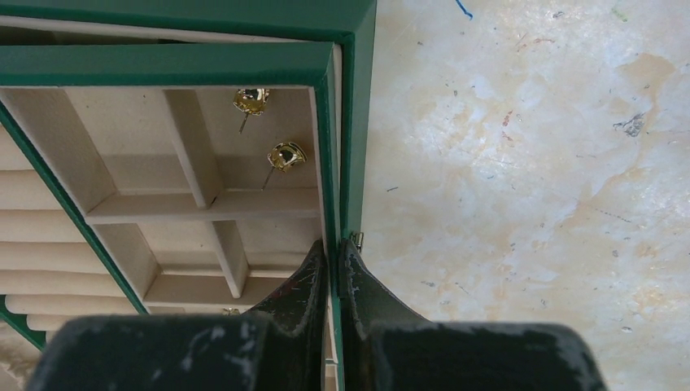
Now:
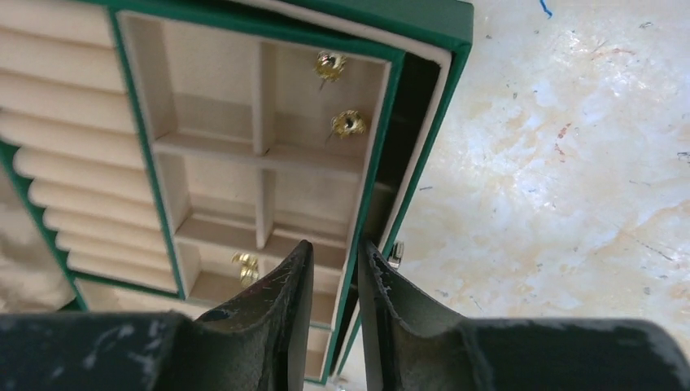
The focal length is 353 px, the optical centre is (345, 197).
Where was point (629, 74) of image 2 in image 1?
[553, 60]
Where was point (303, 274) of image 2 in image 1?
on the gripper
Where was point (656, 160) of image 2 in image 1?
[595, 133]
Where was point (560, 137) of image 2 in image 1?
[505, 124]
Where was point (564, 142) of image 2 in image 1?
[509, 128]
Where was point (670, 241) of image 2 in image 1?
[626, 205]
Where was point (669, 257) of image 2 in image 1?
[628, 220]
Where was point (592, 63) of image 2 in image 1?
[519, 55]
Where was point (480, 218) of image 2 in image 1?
[448, 209]
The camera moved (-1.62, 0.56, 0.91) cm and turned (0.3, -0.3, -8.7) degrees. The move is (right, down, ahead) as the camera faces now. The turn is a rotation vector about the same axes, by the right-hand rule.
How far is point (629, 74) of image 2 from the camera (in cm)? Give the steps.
Same point in image 1: (553, 60)
Lens distortion: small
Without the rotation = (553, 60) rotated by (-0.3, 0.3, 8.7) degrees = (573, 95)
Shift in x = 573 - 629 = -56 px
Pixels from centre = 573 - 345 = 228 px
Depth = (focal length * move right - pixels from centre * move ahead) / shift = (353 * (-1.62) - 228 * 0.91) / (-56) = (-571.86 - 207.48) / (-56) = -779.34 / (-56) = 13.9 cm
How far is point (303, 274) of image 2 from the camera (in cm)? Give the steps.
Same point in image 1: it moves with the camera, so can't triangulate
Depth ~ 11.1 cm
